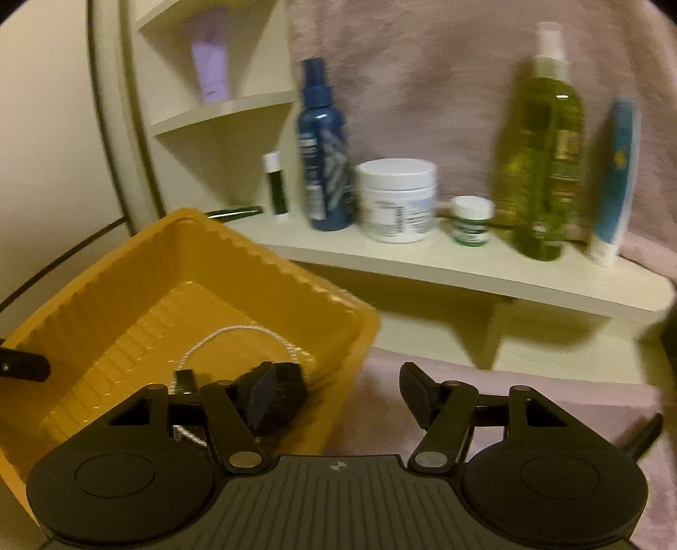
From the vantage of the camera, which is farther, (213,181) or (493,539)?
(213,181)

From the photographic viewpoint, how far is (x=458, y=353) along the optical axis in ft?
0.90

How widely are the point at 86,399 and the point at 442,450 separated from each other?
25.5cm

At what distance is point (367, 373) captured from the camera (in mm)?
262

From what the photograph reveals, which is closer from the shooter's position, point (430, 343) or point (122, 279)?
point (122, 279)

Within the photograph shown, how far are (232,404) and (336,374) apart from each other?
0.456 feet

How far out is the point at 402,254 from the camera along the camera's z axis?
9.17 inches

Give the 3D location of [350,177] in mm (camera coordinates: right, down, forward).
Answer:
(13, -100, 260)

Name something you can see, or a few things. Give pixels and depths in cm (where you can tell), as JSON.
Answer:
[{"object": "tray", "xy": [127, 271], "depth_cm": 21.9}, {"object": "necklace", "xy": [237, 334]}, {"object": "watch", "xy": [288, 389], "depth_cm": 20.6}]

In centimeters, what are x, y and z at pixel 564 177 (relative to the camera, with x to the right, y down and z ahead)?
(16.0, -8.1, 16.5)

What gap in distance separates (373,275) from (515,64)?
0.26 m

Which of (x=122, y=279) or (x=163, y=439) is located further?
(x=122, y=279)

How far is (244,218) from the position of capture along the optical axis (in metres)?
0.34

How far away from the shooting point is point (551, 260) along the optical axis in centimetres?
20.3

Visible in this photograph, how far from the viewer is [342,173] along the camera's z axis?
9.87 inches

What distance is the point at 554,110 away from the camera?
0.480 ft

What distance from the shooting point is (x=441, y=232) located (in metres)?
0.25

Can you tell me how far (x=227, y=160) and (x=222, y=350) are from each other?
0.790 ft
